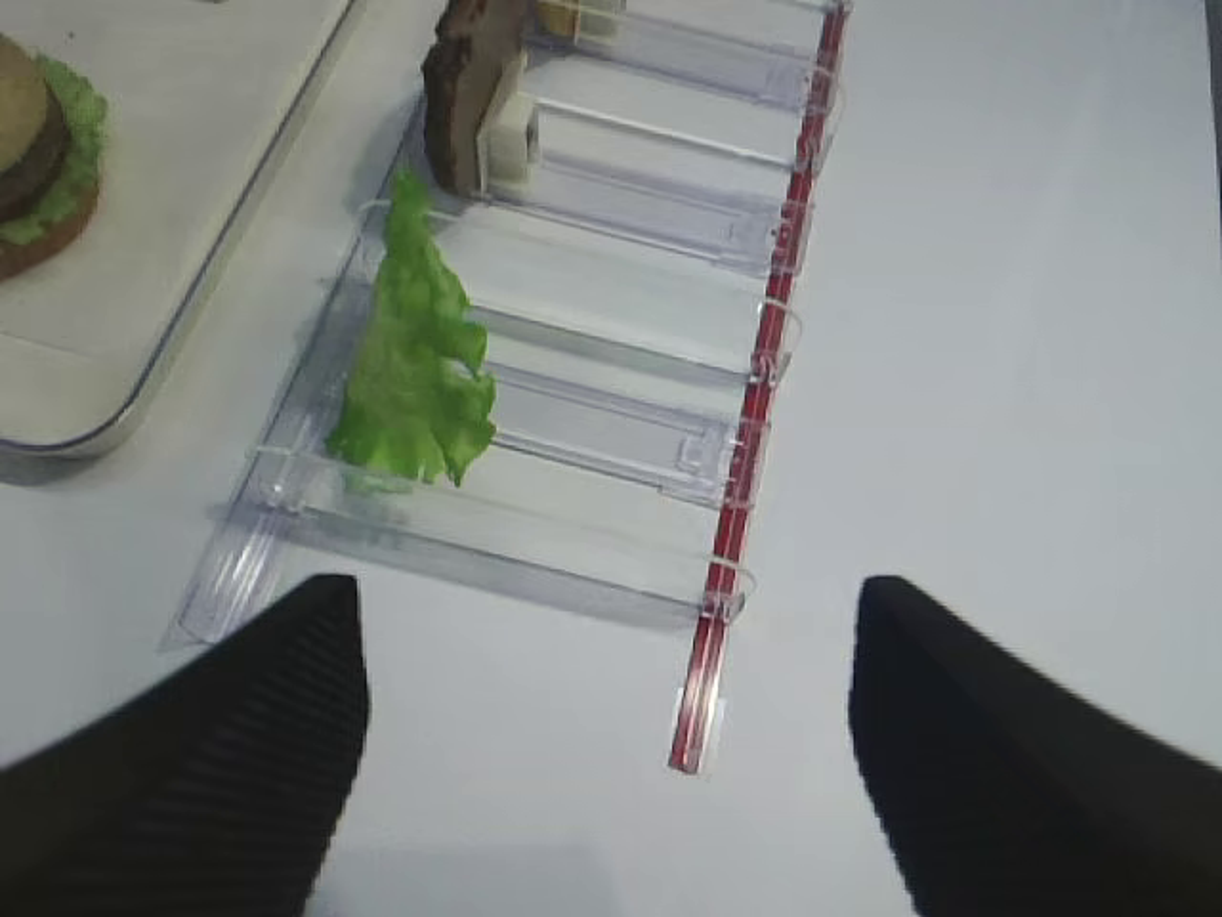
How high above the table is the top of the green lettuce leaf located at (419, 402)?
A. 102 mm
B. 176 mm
A
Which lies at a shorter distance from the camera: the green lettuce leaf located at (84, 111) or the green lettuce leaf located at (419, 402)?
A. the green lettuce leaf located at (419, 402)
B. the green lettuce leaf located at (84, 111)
A
